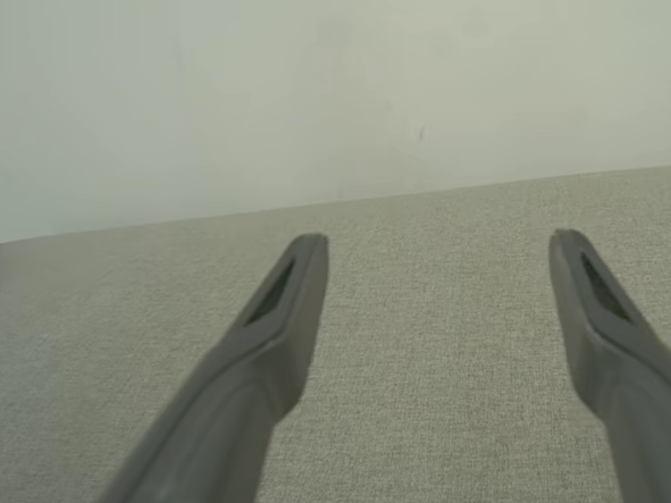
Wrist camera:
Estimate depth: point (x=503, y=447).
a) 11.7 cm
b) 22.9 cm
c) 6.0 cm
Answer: b)
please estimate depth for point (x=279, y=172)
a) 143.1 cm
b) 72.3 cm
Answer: b)
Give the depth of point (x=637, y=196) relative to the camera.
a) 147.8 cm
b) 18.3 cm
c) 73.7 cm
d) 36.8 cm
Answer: d)
